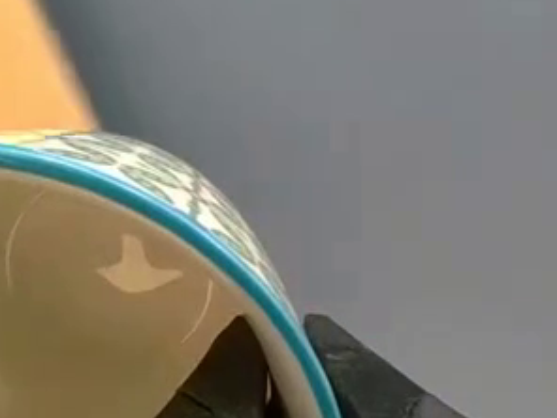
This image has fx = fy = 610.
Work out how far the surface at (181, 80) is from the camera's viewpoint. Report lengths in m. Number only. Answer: 0.253
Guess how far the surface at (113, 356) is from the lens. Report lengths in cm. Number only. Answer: 14.1
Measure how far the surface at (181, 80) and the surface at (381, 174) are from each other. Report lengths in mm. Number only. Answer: 89
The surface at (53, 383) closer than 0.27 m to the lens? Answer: Yes
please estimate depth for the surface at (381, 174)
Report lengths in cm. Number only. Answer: 24.3
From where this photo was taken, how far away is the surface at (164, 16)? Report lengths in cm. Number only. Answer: 25.2
